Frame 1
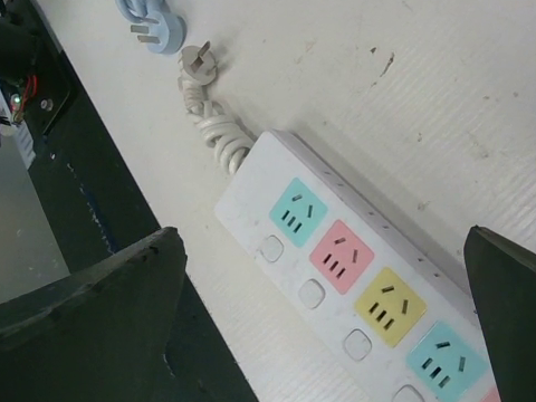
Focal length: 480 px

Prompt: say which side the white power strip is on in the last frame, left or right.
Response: right

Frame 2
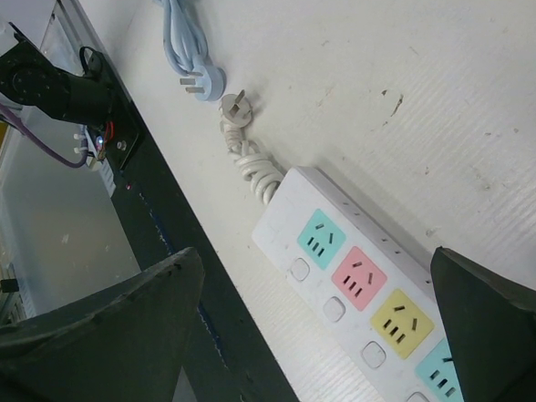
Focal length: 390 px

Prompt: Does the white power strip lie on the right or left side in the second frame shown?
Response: right

